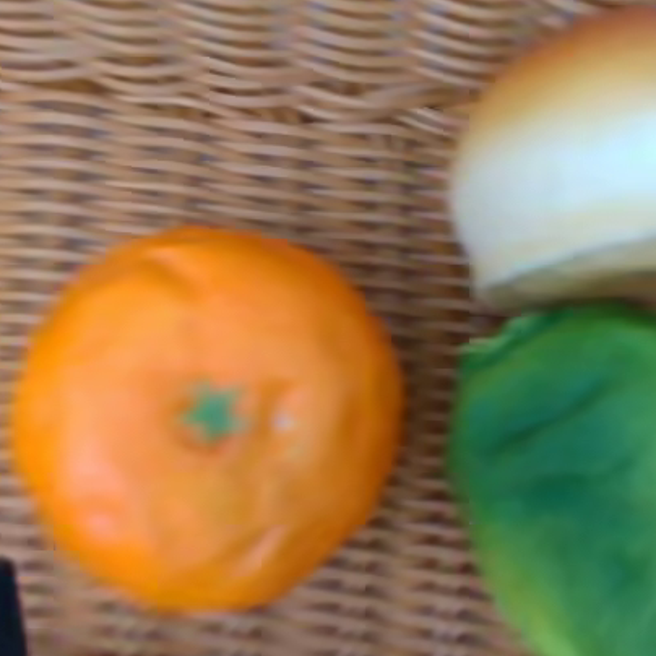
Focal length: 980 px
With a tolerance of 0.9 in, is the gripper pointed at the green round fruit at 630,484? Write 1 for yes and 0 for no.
0

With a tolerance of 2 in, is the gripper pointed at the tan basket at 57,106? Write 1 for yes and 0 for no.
0

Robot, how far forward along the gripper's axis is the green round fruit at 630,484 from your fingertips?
It's 0.041 m.

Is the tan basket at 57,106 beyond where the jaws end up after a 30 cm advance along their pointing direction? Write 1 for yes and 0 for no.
0

